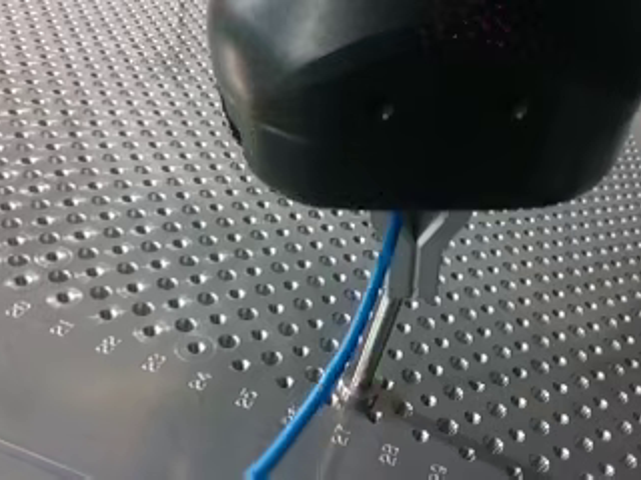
Out of the thin upright post at pixel (375, 347) and point (599, 187), the one further from the camera is point (599, 187).
From the look of it, point (571, 285) is 0.360m from the camera.
Measured from the camera, the farther of point (151, 97) and point (91, 21) is point (91, 21).
